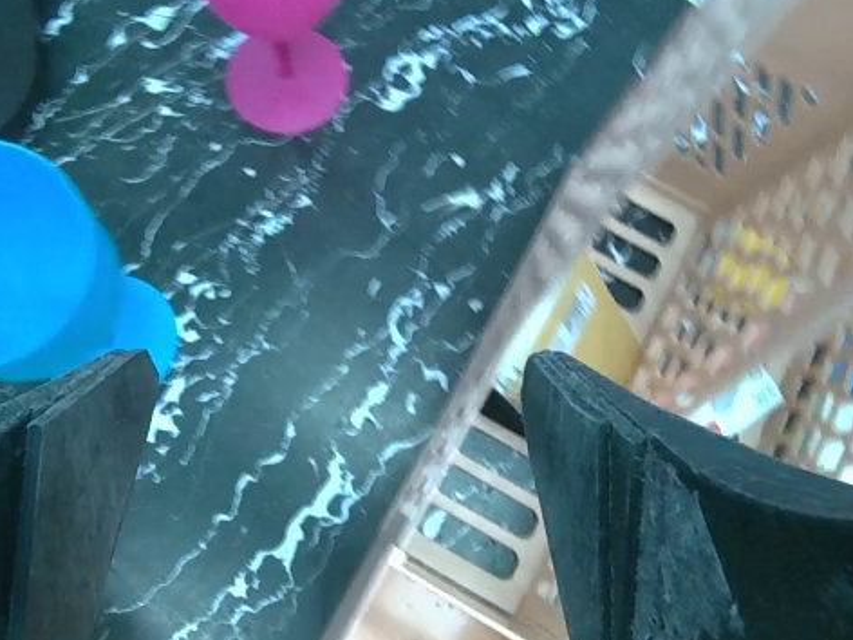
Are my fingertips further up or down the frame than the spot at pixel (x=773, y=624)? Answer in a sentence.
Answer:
In the frame, the fingertips appear further up.
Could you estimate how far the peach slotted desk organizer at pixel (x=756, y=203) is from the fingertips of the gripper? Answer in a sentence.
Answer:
The distance separating the peach slotted desk organizer from the fingertips is 29.2cm.
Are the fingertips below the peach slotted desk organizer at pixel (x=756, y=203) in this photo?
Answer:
Yes.
